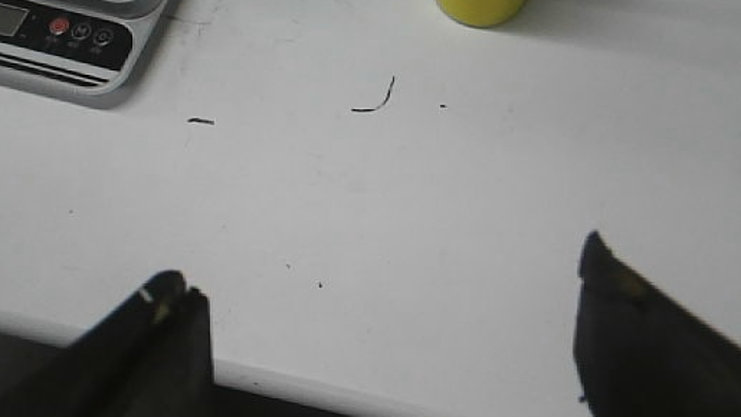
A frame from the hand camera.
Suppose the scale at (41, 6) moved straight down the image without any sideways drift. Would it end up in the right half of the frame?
No
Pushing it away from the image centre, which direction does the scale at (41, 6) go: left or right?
Left
